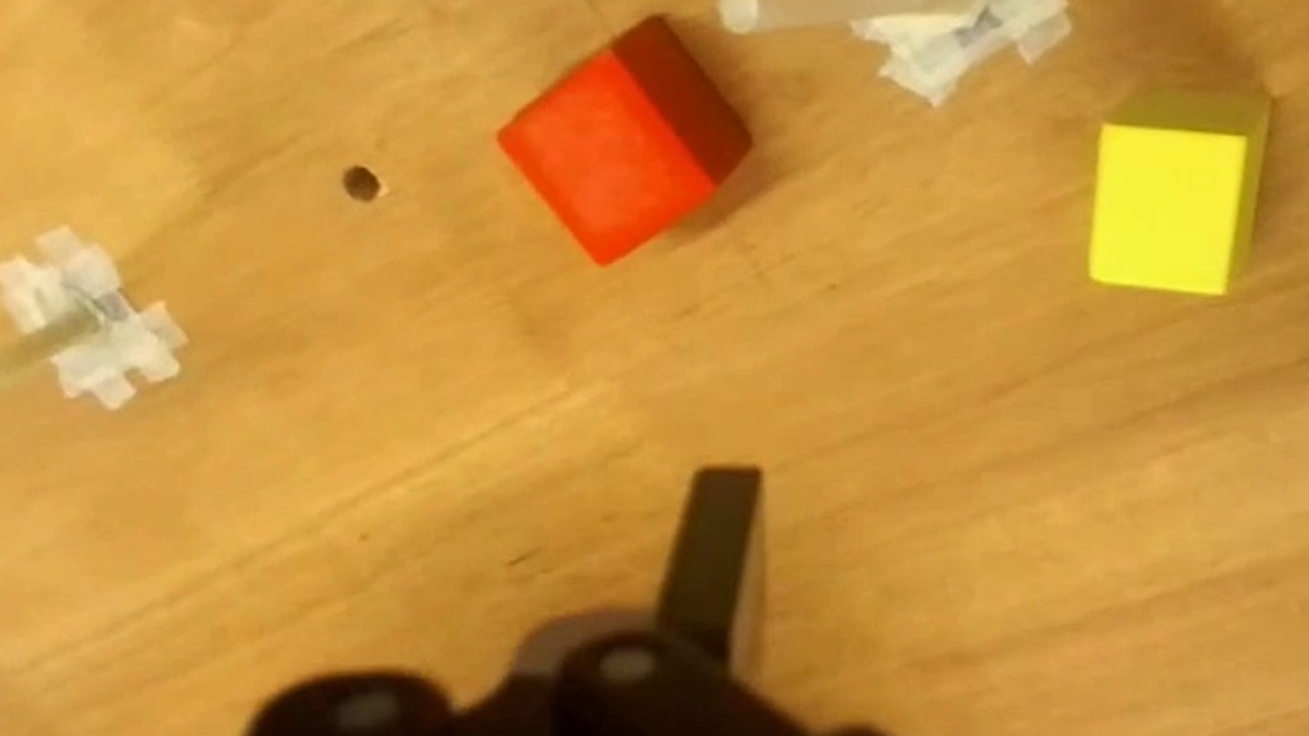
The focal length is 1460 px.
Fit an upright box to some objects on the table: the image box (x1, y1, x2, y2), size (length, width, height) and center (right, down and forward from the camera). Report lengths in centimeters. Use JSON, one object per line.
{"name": "yellow cube", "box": [1090, 92, 1269, 295], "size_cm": [3.6, 3.1, 3.2], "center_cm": [10.6, -3.9, 28.8]}
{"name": "red cube", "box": [499, 18, 750, 265], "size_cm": [4.0, 3.7, 2.9], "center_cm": [-0.3, -5.2, 32.7]}

